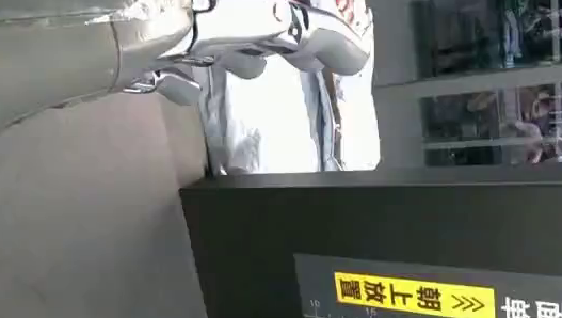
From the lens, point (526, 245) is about 22.9 centimeters away.
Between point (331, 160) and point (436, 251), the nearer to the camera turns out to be point (436, 251).
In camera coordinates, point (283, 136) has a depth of 39.2 centimeters.
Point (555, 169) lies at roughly 23.4 centimeters from the camera.
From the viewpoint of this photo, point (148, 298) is 29.9 centimeters away.
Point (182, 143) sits 34.0 centimeters from the camera.
